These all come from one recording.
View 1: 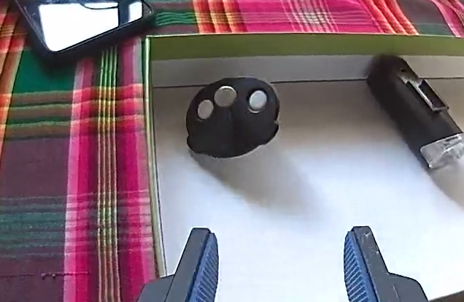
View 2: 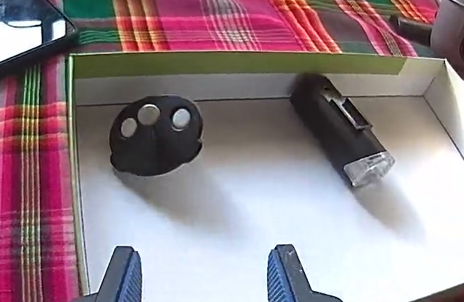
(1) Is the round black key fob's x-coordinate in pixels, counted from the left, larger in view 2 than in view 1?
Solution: no
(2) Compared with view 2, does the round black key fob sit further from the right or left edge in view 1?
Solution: left
